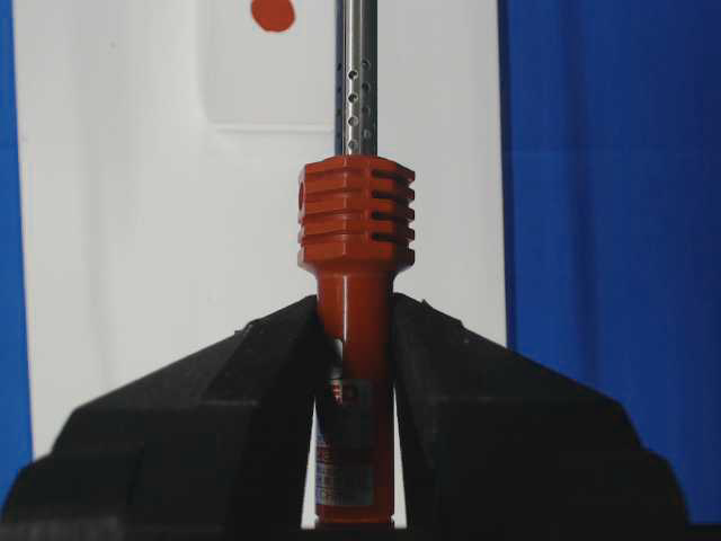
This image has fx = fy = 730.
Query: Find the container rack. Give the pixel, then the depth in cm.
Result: not in this picture
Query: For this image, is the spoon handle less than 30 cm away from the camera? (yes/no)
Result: no spoon handle visible
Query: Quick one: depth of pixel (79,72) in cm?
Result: 32.2 cm
